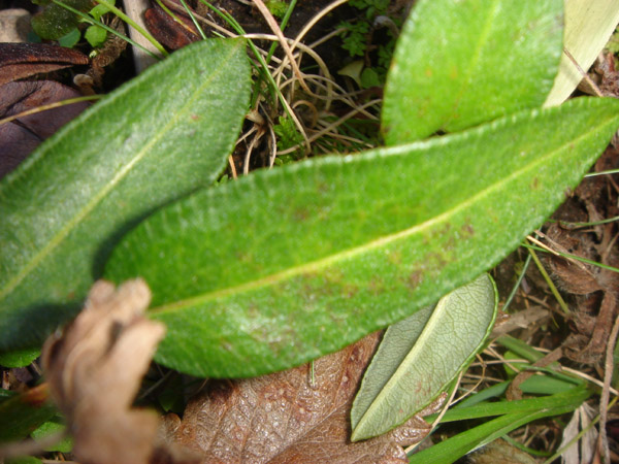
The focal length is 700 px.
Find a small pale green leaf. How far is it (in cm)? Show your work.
Location: (423, 357)
Edge pixels: (351, 439), (493, 283)
Span in the image = √((493 - 351)² + (439 - 283)²) = 211 px
Physical span ≈ 3.0 cm
Depth = focal length · physical span / span in the image = 700 · 3.0 / 211 = 10.0 cm
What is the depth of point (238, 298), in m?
0.075
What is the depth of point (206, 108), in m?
0.085
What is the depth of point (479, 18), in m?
0.079
